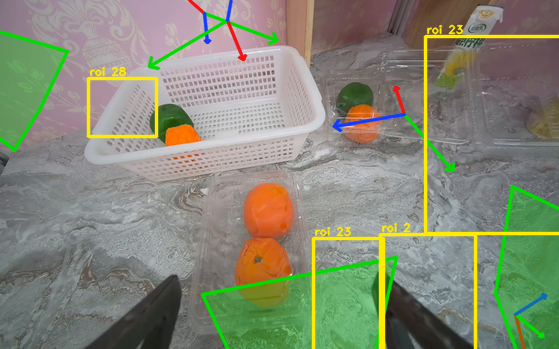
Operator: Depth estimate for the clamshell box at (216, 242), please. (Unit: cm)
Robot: 29.7 centimeters
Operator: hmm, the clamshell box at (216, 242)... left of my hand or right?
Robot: left
